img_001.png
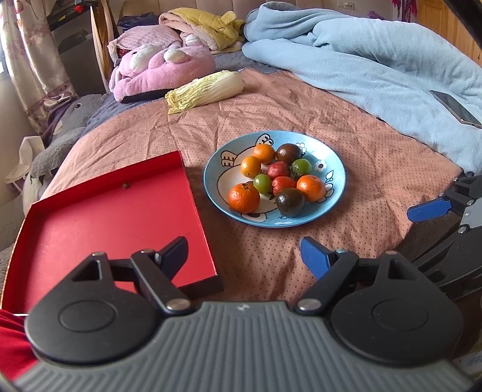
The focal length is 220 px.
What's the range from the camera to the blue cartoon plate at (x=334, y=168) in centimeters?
Looks like 31.1 centimetres.

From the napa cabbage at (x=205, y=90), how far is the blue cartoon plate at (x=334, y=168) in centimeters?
About 38.1 centimetres, straight-line.

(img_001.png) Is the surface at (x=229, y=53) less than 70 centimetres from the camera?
No

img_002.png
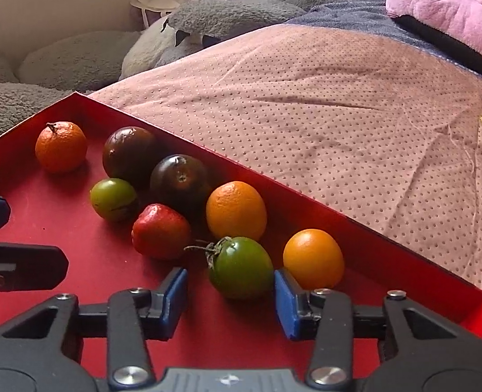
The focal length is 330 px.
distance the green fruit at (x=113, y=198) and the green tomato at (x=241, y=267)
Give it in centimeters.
approx 8.7 centimetres

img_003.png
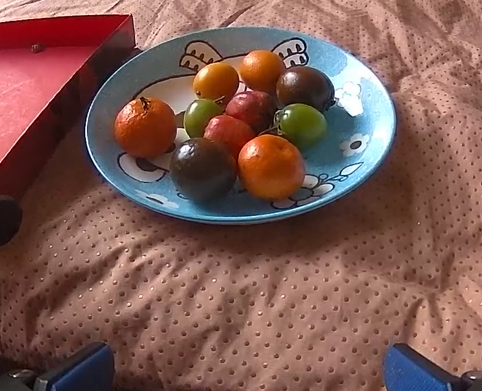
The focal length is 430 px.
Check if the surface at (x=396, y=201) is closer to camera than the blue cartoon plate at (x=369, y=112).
Yes

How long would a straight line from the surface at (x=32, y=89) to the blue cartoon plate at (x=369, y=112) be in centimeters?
The distance is about 27.4 centimetres.

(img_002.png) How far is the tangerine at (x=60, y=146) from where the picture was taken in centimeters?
It's roughly 20.8 centimetres from the lens.

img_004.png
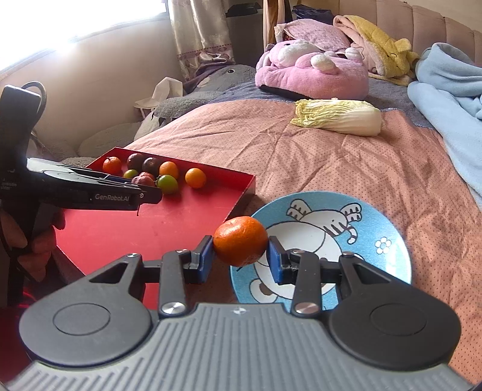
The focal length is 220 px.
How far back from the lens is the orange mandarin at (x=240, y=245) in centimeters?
Depth: 12.6 centimetres.

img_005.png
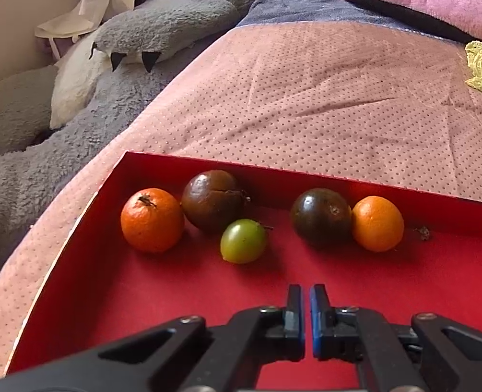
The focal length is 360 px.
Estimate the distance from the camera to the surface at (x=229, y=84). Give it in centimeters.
Depth: 34.7 centimetres.

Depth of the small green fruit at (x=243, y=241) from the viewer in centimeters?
20.5 centimetres from the camera.

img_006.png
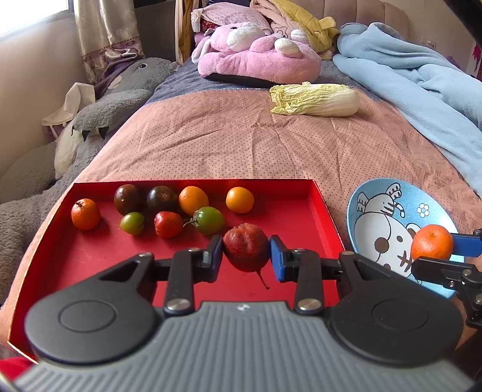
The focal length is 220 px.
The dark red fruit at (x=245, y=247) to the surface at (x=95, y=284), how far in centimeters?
My estimate is 9.4 centimetres.

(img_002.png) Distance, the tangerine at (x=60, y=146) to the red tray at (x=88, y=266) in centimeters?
They're about 9.0 centimetres apart.

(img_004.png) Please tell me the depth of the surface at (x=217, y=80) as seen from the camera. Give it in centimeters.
About 126.0 centimetres from the camera.

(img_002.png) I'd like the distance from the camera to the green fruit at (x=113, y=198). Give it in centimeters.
18.4 centimetres or so.

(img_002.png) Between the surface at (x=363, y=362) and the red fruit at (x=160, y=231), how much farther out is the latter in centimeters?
Looks like 2.9 centimetres.

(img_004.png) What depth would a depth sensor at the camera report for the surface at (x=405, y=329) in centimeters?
3.8 centimetres from the camera.

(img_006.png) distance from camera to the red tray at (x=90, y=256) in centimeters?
Around 20.3 centimetres.

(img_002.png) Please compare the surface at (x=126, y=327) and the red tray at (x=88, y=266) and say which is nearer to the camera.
The surface at (x=126, y=327).

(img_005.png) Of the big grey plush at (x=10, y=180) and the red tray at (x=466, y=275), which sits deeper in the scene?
The big grey plush is further away.

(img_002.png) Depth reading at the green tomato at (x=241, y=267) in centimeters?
I'd estimate 14.7 centimetres.

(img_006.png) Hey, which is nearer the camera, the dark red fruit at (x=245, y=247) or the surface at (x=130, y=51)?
Going with the dark red fruit at (x=245, y=247).

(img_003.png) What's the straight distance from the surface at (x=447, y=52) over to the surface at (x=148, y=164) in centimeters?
It's about 27.5 centimetres.

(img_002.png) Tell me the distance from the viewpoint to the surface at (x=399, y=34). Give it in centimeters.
The surface at (x=399, y=34) sits about 42.8 centimetres away.

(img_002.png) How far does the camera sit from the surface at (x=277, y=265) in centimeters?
The camera is 18.1 centimetres from the surface at (x=277, y=265).

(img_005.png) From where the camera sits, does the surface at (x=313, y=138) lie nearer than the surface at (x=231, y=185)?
No

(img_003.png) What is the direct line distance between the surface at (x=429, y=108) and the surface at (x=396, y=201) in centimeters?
roughly 9.0 centimetres

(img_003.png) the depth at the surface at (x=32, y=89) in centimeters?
The surface at (x=32, y=89) sits about 33.9 centimetres away.

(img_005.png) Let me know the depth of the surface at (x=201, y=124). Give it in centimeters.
30.6 centimetres from the camera.

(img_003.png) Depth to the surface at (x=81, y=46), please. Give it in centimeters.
I'd say 38.2 centimetres.

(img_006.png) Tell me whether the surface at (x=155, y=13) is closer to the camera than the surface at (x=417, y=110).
No

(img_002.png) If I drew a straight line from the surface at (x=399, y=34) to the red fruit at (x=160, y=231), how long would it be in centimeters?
They're about 46.8 centimetres apart.

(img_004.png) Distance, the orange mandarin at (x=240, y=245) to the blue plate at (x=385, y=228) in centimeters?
It comes to 20.9 centimetres.

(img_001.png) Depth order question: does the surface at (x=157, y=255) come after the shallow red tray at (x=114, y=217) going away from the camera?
No

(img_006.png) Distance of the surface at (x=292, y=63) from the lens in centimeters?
About 49.8 centimetres from the camera.

